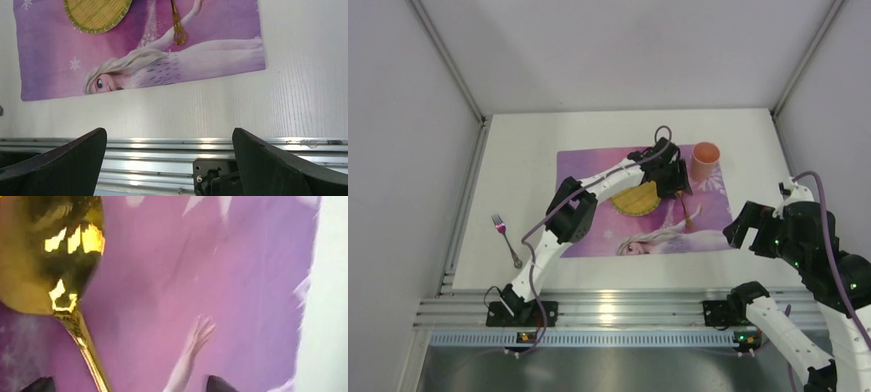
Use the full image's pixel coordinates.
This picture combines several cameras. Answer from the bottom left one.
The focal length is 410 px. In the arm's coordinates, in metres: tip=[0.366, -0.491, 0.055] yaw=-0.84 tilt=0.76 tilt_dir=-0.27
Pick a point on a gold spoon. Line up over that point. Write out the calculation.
Gold spoon: pixel (59, 258)
Where the gripper would land: (91, 358)
Gap right in the picture ≈ -0.018 m
Gap up in the picture ≈ 0.050 m
Picture right, in the arm's axes = (cos(yaw), sin(yaw)) = (cos(-0.84), sin(-0.84)) = (0.667, -0.745)
Picture up, in the arm's axes = (-sin(yaw), cos(yaw)) = (0.745, 0.667)
Move = gap right × picture right + gap up × picture up = -0.018 × (0.667, -0.745) + 0.050 × (0.745, 0.667) = (0.025, 0.047) m
New position = tip + move = (0.366, -0.491) + (0.025, 0.047) = (0.391, -0.444) m
Distance to move = √(0.025² + 0.047²) = 0.053 m
Lined up already (within 0.02 m)? 0.053 ≥ 0.02, so no
